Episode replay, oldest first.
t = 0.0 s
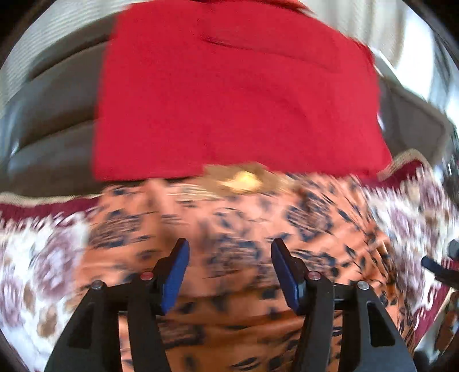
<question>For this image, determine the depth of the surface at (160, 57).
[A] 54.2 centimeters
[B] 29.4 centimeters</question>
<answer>[B] 29.4 centimeters</answer>
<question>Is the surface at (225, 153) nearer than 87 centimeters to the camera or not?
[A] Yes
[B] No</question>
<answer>[A] Yes</answer>
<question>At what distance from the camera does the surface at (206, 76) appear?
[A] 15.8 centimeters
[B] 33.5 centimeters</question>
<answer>[B] 33.5 centimeters</answer>
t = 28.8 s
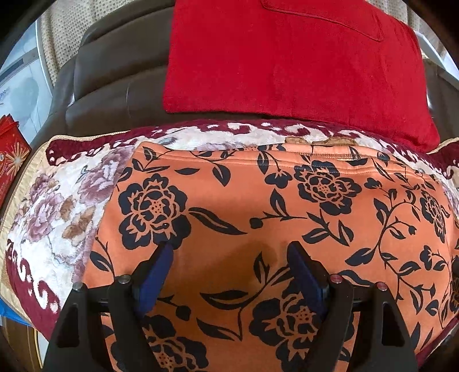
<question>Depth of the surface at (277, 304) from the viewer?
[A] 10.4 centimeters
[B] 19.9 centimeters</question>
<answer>[A] 10.4 centimeters</answer>
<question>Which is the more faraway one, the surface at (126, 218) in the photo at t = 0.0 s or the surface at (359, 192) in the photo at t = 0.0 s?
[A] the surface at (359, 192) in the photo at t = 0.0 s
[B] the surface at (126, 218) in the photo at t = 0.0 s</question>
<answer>[A] the surface at (359, 192) in the photo at t = 0.0 s</answer>
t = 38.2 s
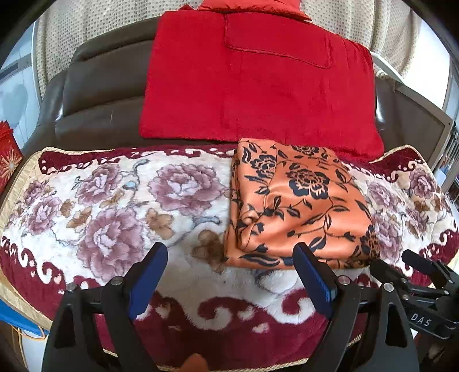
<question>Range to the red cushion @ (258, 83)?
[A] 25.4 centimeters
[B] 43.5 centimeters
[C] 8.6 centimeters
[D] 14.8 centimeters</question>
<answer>[B] 43.5 centimeters</answer>
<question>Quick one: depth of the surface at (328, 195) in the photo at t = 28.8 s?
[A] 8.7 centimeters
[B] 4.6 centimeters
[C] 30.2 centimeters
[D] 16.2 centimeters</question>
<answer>[D] 16.2 centimeters</answer>
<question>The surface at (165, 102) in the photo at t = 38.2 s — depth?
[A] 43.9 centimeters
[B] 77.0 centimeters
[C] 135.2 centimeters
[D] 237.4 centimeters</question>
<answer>[A] 43.9 centimeters</answer>
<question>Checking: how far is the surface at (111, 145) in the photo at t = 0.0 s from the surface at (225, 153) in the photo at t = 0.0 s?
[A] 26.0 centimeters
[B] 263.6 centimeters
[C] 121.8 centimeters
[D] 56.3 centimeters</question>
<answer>[A] 26.0 centimeters</answer>
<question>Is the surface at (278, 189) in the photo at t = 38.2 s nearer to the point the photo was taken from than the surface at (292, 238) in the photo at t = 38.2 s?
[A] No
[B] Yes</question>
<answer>[A] No</answer>
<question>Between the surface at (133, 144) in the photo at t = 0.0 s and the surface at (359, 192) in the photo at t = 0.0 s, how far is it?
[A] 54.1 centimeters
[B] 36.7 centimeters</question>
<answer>[A] 54.1 centimeters</answer>
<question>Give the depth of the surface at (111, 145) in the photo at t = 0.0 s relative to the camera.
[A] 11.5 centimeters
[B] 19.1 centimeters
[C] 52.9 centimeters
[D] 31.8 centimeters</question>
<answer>[D] 31.8 centimeters</answer>
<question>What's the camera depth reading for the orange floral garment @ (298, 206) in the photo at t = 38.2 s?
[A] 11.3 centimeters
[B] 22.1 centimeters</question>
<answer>[B] 22.1 centimeters</answer>
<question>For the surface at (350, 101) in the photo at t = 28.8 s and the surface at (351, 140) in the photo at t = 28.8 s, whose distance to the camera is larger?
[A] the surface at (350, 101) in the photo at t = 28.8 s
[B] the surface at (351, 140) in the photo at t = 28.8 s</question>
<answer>[A] the surface at (350, 101) in the photo at t = 28.8 s</answer>
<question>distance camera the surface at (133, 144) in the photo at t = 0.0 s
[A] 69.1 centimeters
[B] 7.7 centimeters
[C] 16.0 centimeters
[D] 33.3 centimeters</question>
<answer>[D] 33.3 centimeters</answer>
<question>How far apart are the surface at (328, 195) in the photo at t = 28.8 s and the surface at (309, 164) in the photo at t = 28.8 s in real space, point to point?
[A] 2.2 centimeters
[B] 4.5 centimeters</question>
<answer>[B] 4.5 centimeters</answer>
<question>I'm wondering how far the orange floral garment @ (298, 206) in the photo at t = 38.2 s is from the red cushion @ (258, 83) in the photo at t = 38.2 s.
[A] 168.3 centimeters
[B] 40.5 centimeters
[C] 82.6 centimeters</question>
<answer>[B] 40.5 centimeters</answer>
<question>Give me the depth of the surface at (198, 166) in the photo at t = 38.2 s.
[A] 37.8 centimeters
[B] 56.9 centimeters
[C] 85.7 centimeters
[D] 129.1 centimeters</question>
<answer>[A] 37.8 centimeters</answer>
